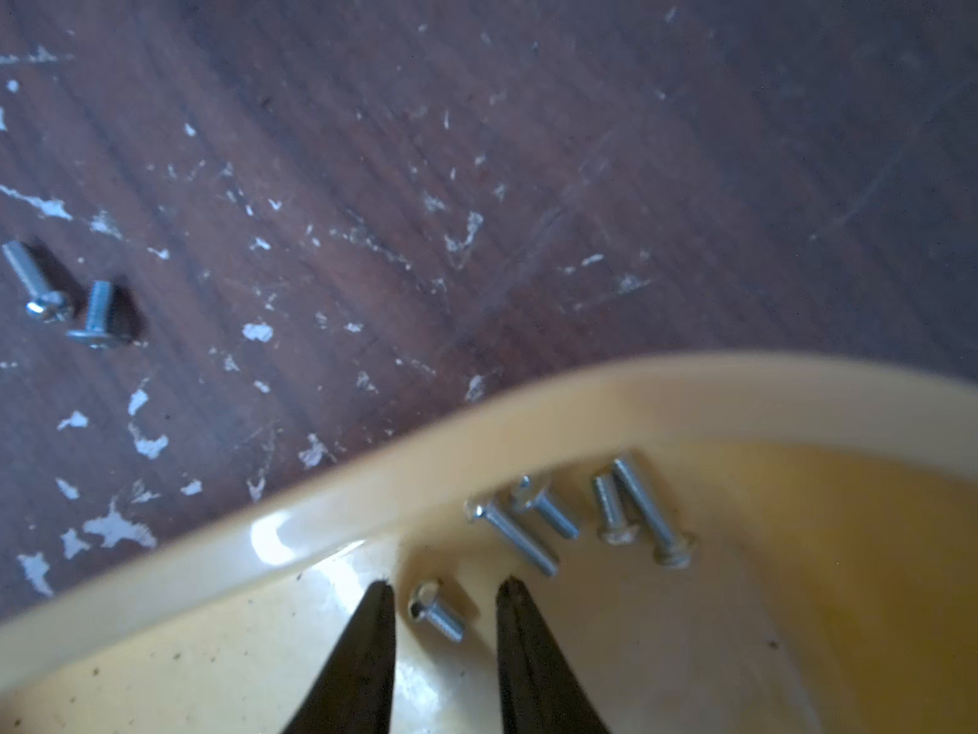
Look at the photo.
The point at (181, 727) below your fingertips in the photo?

yes

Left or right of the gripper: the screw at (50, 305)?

left

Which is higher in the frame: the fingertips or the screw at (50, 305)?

the screw at (50, 305)

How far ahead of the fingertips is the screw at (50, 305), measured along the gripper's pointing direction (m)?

approximately 0.039 m

